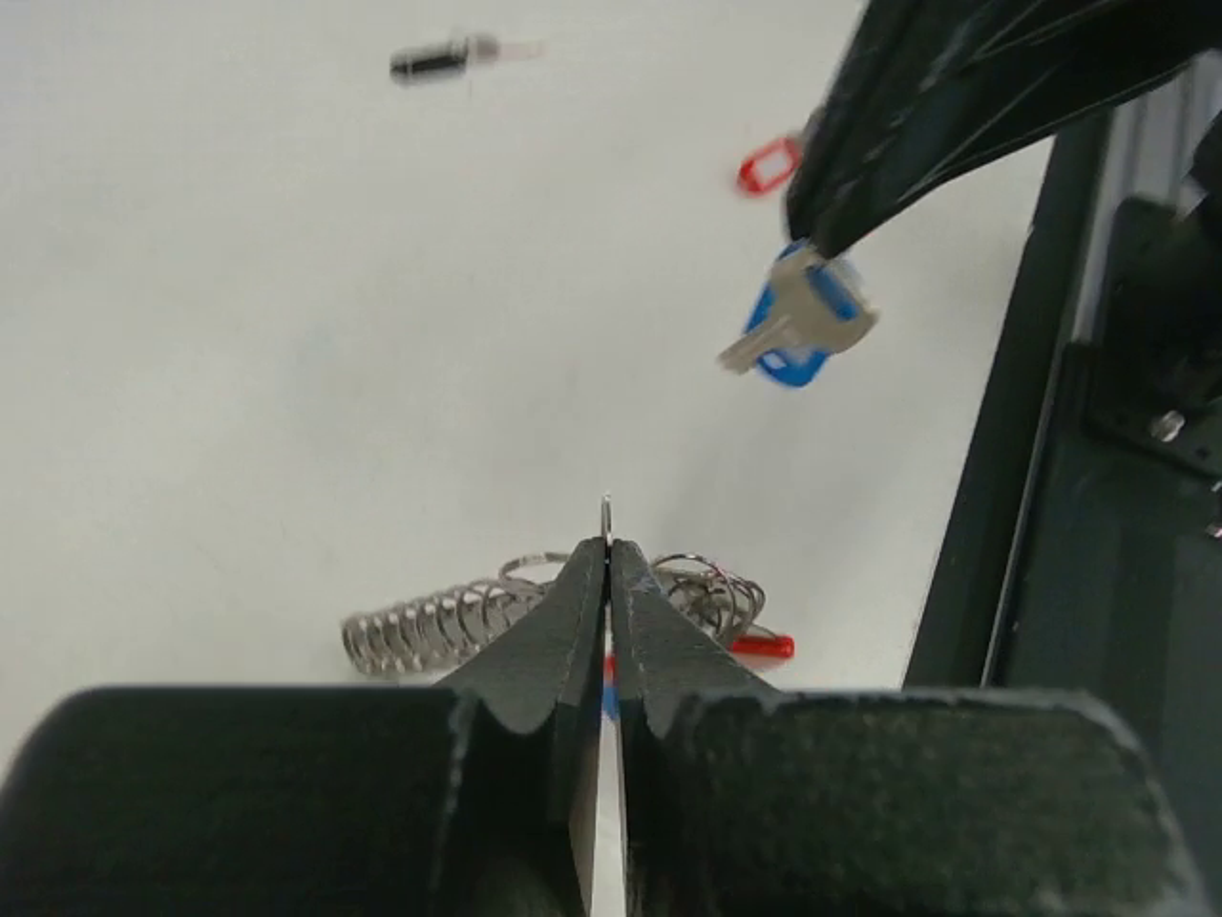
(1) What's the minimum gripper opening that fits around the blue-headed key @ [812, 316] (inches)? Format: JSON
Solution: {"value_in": 0.8}
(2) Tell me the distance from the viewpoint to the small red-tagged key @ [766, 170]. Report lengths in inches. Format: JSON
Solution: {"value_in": 17.4}
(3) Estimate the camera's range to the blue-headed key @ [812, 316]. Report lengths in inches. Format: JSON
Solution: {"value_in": 6.4}
